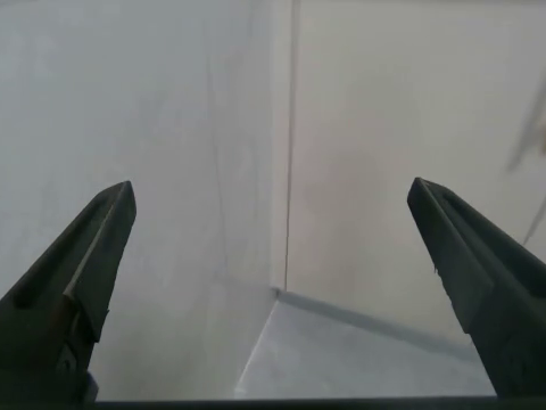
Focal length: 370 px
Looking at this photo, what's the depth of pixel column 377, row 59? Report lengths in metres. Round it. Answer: Pixel column 377, row 59 sits about 0.55 metres away.
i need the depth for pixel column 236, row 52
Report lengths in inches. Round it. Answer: 20 inches, roughly.
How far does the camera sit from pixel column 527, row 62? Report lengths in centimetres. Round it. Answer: Its depth is about 49 centimetres.
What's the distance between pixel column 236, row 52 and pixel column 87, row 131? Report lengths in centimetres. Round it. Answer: Roughly 30 centimetres.
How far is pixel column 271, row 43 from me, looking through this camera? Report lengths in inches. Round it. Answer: Depth: 23 inches.
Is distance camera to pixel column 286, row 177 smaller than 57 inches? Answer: Yes.
